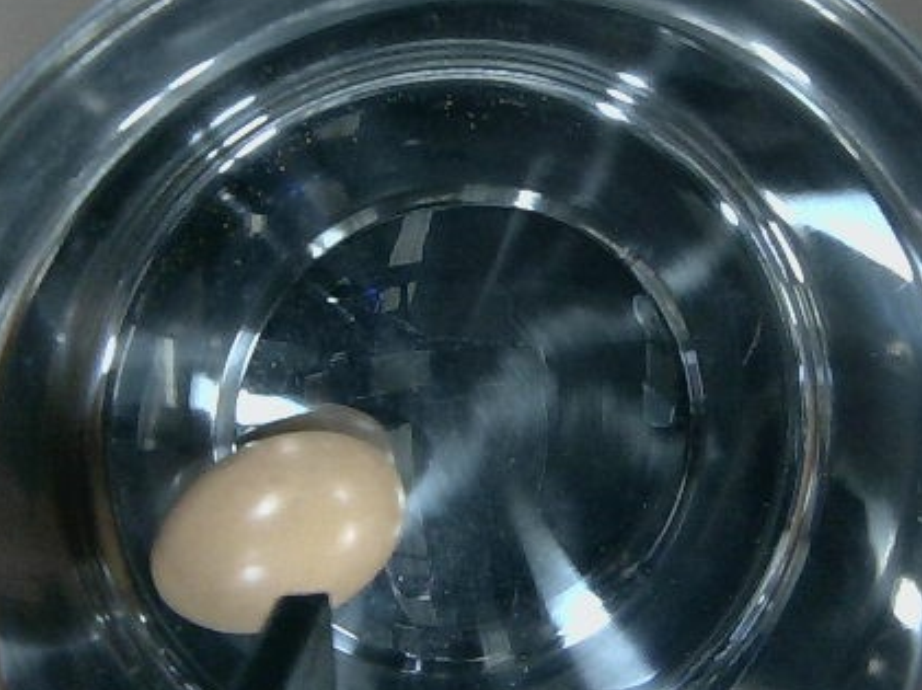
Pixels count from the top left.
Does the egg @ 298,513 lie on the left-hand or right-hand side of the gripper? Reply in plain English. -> Compared with the jaws, the egg @ 298,513 is off to the left.
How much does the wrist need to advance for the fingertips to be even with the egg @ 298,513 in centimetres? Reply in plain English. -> Depth-wise, along the approach, the egg @ 298,513 lies in front of the fingers by 9.5cm.
